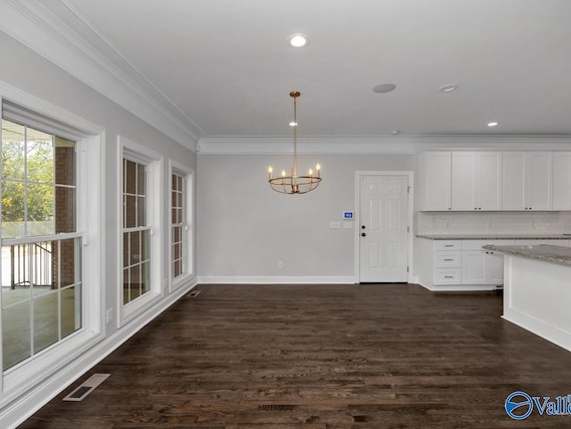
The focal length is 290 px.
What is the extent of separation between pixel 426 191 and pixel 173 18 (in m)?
4.57

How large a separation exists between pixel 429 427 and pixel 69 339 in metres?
2.77

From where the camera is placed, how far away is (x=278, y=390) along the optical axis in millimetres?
2213

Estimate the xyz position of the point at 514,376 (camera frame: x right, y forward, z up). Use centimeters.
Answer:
(188, 238, -132)

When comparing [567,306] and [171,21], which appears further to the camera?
[567,306]

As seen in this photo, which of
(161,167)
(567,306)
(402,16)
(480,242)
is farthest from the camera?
(480,242)

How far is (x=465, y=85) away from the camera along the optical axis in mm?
3139

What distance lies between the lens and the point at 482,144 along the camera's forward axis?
17.3ft

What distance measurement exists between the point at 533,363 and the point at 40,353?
405 cm

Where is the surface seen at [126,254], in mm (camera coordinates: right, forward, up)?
(-1795, 3333, -455)

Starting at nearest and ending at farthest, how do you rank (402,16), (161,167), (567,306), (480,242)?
(402,16) → (567,306) → (161,167) → (480,242)

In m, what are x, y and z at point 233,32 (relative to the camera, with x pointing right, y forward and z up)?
(-0.39, 2.19, 1.36)

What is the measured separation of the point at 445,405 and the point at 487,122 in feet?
13.5

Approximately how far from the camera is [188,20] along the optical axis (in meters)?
2.06

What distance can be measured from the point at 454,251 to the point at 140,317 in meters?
4.80

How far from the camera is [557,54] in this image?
8.17ft

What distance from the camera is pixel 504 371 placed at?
2.46 metres

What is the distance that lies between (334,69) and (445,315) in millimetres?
3274

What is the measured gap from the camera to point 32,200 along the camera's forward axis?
7.07 feet

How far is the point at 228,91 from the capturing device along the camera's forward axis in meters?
3.29

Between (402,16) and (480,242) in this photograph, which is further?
(480,242)

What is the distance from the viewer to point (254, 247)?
214 inches

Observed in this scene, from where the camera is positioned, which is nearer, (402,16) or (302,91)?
(402,16)
